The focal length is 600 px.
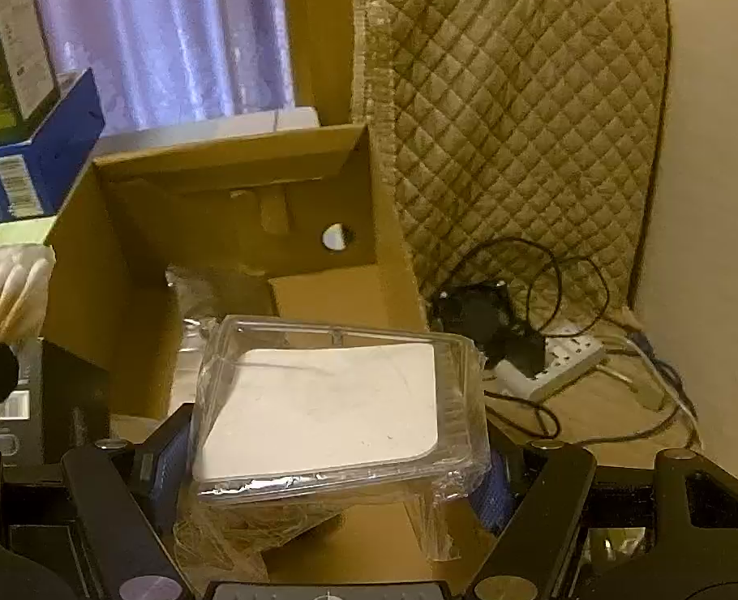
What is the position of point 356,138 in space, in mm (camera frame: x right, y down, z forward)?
(-8, -115, 423)

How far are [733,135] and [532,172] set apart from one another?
0.895 ft

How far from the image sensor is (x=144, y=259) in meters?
0.469

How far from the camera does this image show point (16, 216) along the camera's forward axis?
585 mm

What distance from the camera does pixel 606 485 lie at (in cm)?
8.7

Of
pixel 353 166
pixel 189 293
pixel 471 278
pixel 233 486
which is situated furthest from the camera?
pixel 471 278

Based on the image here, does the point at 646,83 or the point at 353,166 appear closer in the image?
the point at 353,166

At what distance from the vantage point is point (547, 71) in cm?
69.8

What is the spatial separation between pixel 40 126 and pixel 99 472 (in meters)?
0.609

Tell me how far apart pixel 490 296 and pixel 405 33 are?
1.231 ft

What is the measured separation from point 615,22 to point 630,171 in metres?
0.212

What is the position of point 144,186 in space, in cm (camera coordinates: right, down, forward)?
(-16.7, -8.4, 42.8)

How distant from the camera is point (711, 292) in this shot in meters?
0.706

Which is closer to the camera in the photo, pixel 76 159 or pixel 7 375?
pixel 7 375

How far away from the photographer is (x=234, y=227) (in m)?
0.461

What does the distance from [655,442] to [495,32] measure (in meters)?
0.554

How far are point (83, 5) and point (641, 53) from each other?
1353 mm

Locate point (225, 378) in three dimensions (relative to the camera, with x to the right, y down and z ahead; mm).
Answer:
(-33, 18, 136)

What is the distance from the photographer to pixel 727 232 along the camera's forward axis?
2.158 ft

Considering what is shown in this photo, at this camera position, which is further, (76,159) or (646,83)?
(646,83)

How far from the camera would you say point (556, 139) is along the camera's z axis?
29.46 inches

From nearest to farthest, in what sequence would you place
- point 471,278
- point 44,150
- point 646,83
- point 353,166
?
point 353,166 < point 44,150 < point 646,83 < point 471,278

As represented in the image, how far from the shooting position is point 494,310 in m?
0.833
